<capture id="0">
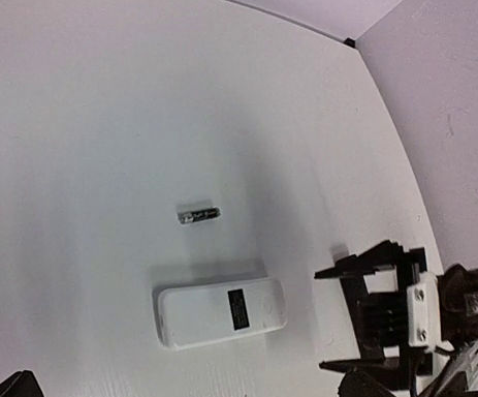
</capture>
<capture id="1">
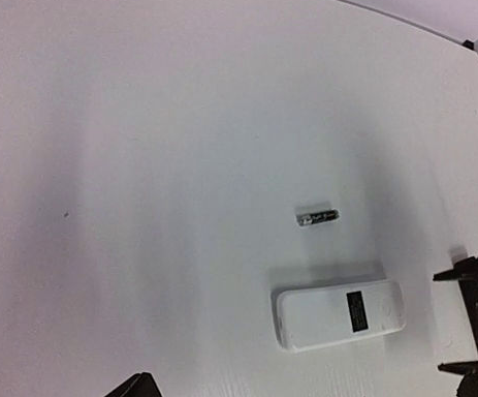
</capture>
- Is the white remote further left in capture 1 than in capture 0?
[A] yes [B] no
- B
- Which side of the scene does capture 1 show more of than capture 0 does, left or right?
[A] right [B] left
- B
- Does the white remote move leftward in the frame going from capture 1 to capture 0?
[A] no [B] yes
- B
